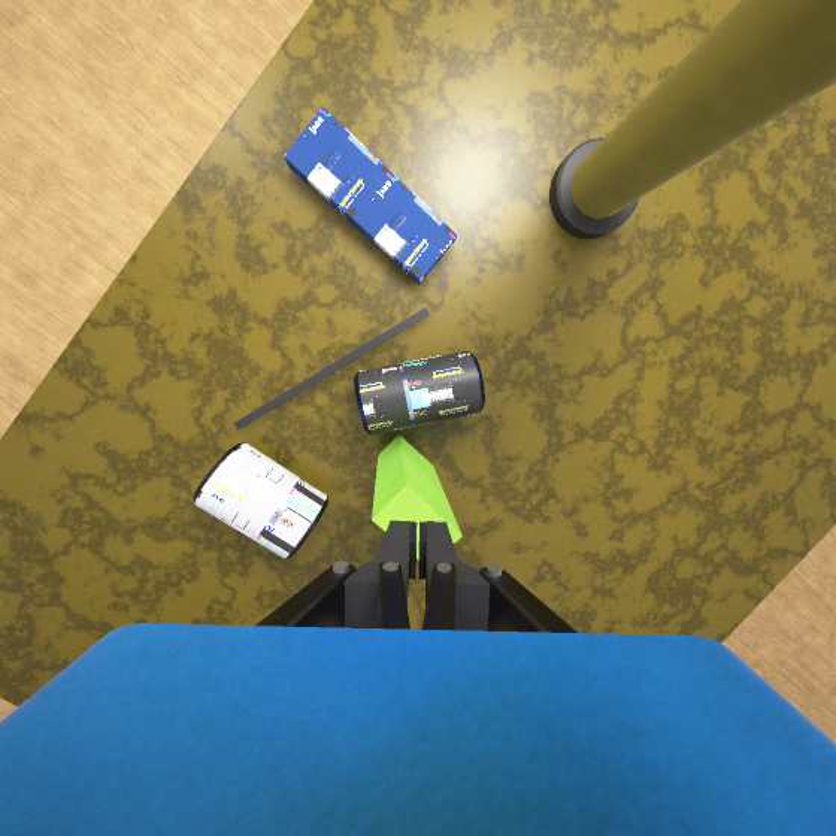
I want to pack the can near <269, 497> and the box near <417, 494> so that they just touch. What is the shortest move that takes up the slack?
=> 6.4 cm
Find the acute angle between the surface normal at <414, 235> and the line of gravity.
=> 0 deg
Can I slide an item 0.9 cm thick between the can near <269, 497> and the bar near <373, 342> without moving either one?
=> yes
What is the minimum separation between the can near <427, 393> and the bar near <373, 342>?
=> 2.0 cm
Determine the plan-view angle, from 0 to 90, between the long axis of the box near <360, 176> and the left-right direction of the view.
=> 40 deg
